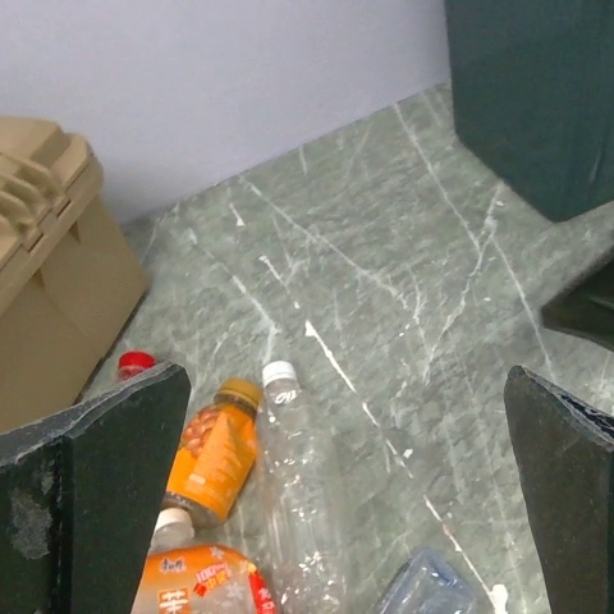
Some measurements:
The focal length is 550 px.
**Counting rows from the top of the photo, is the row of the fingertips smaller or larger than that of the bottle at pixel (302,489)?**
Smaller

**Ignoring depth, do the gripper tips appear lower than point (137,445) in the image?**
No

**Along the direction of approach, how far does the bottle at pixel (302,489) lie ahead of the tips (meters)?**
About 0.079 m

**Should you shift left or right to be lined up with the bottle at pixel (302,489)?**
Left

